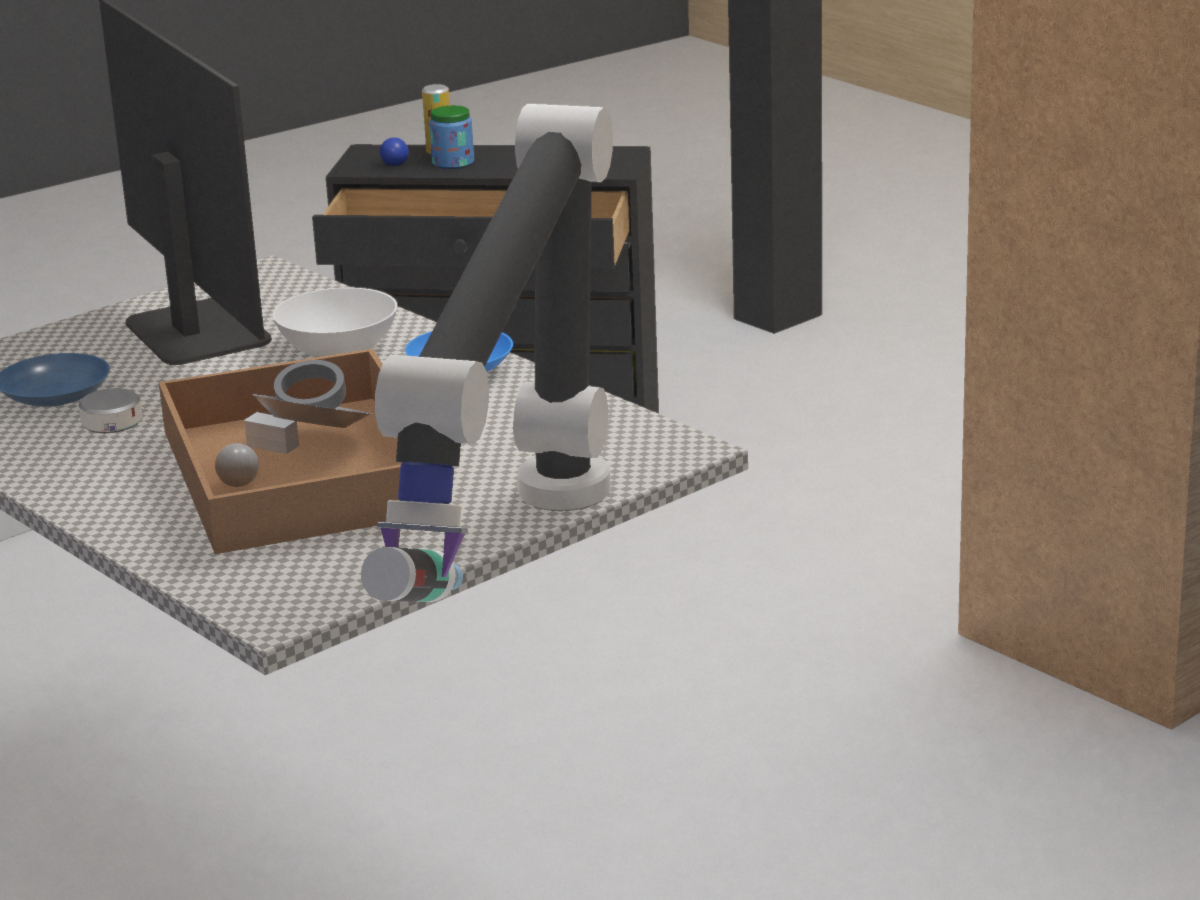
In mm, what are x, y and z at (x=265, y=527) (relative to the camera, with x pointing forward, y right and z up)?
(3002, -413, -96)

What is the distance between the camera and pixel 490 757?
3889 mm

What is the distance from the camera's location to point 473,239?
4.572m

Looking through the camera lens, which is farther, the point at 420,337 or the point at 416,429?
the point at 420,337

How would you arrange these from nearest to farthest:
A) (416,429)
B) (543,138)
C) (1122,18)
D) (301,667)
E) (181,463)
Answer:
(416,429)
(543,138)
(181,463)
(1122,18)
(301,667)

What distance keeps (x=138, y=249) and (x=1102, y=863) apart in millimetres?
3437

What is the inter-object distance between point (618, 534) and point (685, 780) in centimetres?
87.6

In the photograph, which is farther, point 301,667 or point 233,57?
point 233,57

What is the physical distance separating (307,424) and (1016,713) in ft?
4.341

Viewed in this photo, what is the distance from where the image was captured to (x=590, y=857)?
11.881 ft

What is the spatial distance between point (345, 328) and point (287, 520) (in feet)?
2.266

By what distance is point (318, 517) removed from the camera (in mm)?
3019

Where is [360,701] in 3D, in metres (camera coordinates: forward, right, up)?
(4.067, -0.401, -0.421)

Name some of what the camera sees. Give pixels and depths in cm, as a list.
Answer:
- plate [311, 412]: 318.1 cm
- monitor [185, 192]: 355.4 cm

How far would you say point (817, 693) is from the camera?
13.227ft

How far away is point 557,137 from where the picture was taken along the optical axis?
9.637 ft

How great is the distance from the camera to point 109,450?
3.293 meters

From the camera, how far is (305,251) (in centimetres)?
612.1
